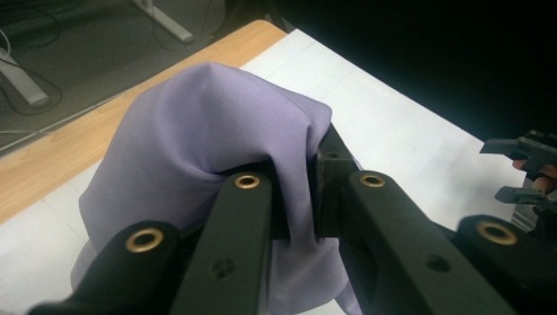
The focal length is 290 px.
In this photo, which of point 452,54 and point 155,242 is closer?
point 155,242

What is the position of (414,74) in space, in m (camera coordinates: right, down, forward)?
(0.338, -0.209, 0.708)

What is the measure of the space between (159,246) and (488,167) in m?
0.55

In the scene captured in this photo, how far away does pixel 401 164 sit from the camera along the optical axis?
446 mm

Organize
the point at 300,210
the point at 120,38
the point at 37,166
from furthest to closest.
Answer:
the point at 120,38
the point at 37,166
the point at 300,210

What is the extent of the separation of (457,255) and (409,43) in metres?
0.73

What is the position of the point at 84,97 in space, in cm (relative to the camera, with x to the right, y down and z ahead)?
(-83.8, -25.9, 122.1)

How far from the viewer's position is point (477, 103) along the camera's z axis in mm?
671

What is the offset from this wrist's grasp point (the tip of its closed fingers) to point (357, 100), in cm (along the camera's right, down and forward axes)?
(13.6, -9.8, 39.9)

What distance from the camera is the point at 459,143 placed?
0.49 metres

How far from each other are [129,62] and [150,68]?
109mm

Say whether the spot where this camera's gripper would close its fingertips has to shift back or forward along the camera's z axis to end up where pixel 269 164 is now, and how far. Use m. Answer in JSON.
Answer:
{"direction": "back", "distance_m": 0.022}

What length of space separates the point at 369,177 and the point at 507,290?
37 mm

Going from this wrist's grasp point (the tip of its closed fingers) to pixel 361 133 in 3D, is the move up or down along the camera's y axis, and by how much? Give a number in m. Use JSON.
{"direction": "up", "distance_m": 0.036}

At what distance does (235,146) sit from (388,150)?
1.374ft

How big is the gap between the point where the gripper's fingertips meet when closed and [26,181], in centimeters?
41.3

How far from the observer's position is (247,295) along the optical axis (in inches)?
1.84

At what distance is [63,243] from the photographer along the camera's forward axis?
31.2 centimetres

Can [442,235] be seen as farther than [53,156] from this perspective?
No

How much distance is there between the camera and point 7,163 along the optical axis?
37.0 cm

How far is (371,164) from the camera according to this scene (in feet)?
1.43

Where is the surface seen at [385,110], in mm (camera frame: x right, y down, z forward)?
(189, -83, 504)

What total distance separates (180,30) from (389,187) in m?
1.70

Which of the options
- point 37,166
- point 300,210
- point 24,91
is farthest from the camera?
point 24,91

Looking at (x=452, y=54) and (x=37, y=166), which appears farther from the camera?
(x=452, y=54)

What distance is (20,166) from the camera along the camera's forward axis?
370mm

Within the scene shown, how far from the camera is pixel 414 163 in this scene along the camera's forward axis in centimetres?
45.2
